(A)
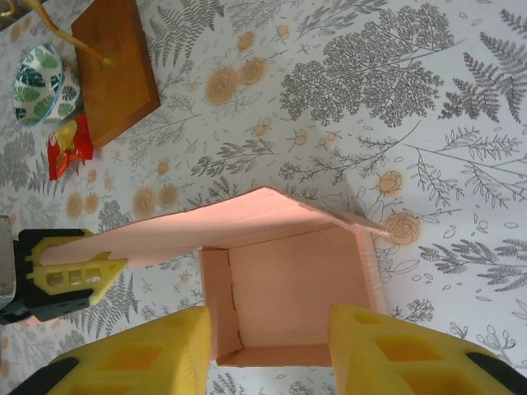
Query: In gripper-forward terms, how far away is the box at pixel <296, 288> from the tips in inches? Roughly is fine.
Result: Around 6 inches forward.
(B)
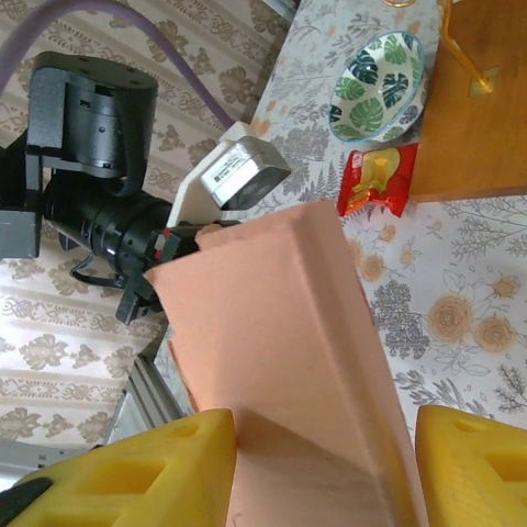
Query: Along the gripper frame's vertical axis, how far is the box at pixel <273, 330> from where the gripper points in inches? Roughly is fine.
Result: Nudge it 1 inch up.
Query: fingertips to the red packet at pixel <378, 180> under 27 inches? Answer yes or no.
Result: yes
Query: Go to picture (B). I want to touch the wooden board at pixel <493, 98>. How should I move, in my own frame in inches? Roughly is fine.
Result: 6 inches to the right, 2 inches up and 13 inches forward, gripper frame.
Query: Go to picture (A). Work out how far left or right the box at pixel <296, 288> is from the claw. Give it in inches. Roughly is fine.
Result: Should be 1 inch to the right.
